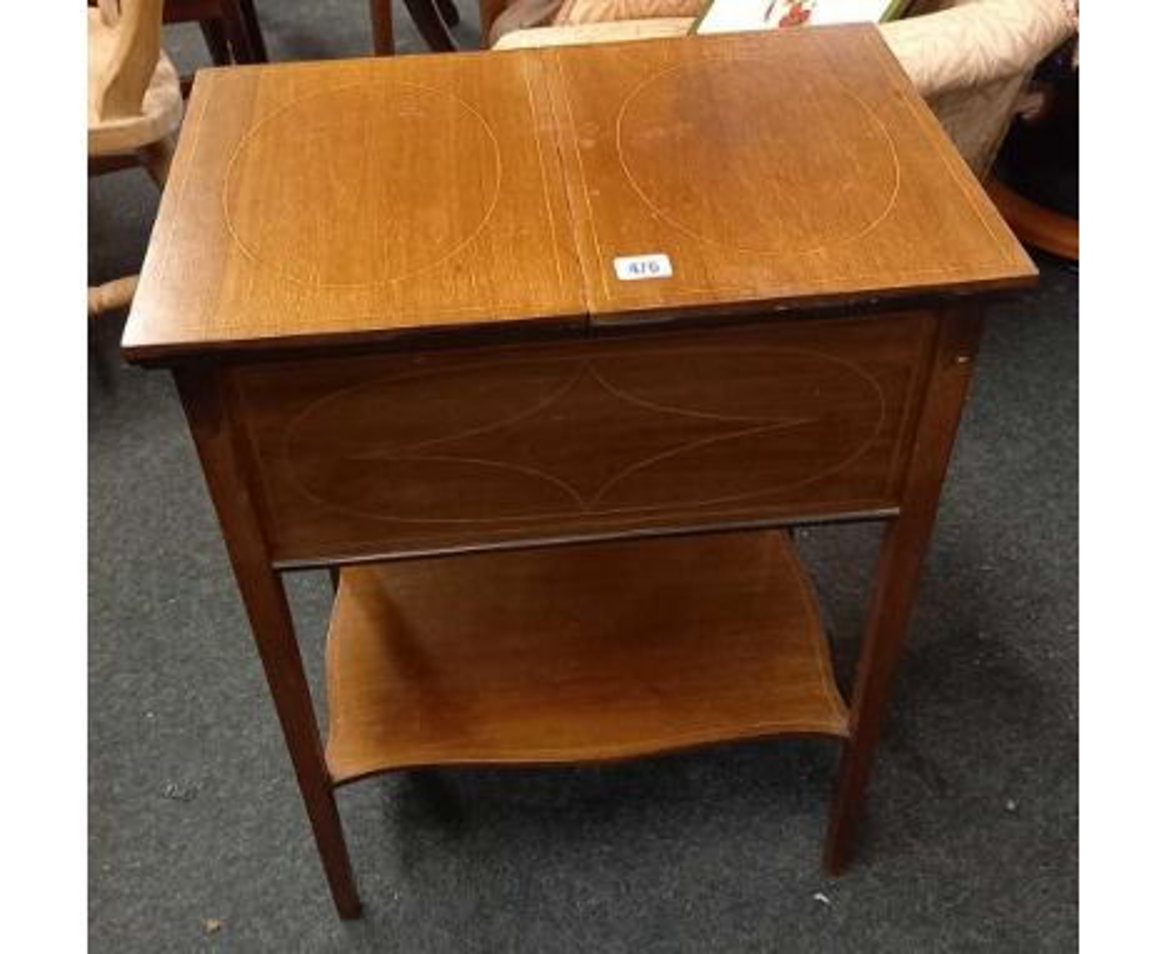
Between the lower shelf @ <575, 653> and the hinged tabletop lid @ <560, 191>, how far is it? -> 437 mm
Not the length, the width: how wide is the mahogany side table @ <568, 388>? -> 526 mm
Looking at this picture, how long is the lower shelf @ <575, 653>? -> 388 mm
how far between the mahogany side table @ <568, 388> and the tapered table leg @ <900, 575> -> 290 mm
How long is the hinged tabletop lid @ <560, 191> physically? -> 498 mm
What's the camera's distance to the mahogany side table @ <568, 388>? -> 1018 mm
